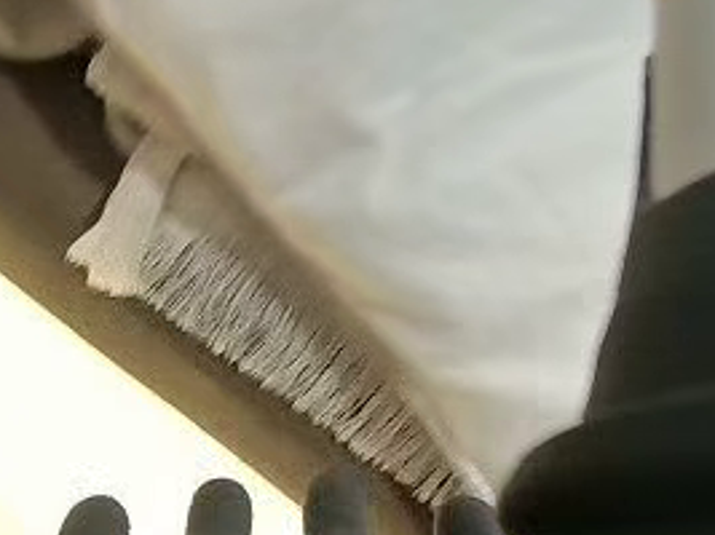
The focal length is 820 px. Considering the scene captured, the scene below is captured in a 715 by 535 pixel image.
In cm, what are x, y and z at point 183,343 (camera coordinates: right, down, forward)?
(-7.0, 3.1, 31.9)

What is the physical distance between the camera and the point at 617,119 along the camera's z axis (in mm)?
225

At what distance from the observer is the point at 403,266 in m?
0.255

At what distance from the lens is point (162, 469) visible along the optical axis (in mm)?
457

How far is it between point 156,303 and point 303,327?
5.8cm

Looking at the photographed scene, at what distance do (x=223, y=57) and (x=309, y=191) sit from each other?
0.159 ft

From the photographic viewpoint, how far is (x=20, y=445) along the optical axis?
423 mm

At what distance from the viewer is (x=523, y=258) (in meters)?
0.247

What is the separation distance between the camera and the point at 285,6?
220 millimetres

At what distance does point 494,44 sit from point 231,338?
5.80 inches

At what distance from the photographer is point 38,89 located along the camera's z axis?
0.985ft

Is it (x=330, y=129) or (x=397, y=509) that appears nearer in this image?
(x=330, y=129)

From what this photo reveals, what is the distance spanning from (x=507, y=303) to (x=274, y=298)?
0.283 feet

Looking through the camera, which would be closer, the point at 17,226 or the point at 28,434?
the point at 17,226

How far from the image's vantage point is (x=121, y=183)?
0.918 feet

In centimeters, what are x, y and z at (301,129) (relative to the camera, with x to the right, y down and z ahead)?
(-1.7, -4.1, 24.1)

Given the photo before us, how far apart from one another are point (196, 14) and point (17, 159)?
12.1 centimetres

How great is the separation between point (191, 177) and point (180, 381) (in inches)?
3.78

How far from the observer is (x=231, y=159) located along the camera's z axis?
0.830ft

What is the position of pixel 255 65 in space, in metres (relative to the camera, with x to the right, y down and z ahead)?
(-0.029, -0.057, 0.230)

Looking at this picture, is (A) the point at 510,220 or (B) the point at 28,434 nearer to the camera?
(A) the point at 510,220
